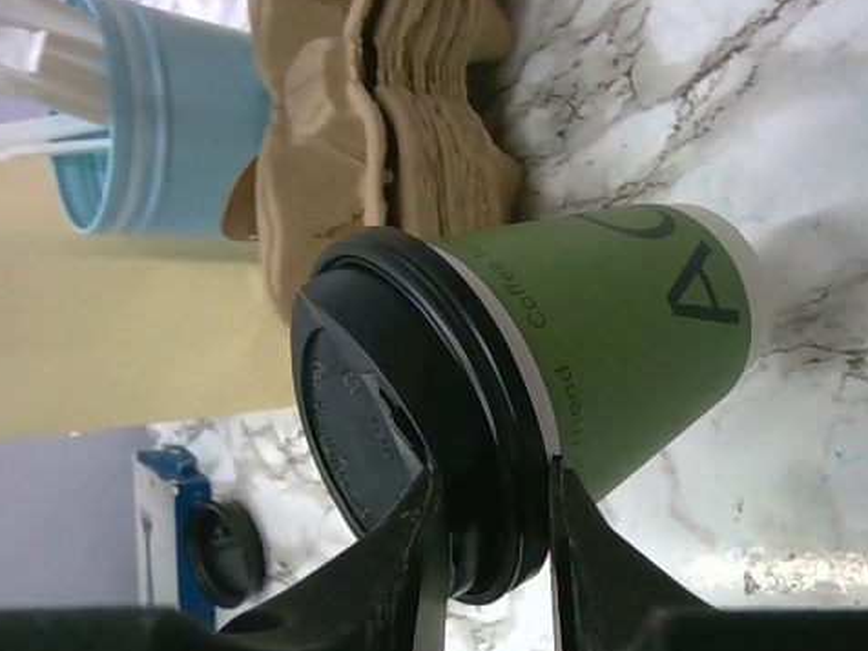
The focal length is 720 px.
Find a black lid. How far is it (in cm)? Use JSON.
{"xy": [409, 385], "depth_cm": 13.2}
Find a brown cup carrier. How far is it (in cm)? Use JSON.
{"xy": [376, 139], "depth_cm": 26.0}
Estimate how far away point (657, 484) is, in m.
0.306
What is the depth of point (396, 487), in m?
0.154
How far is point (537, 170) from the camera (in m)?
0.336
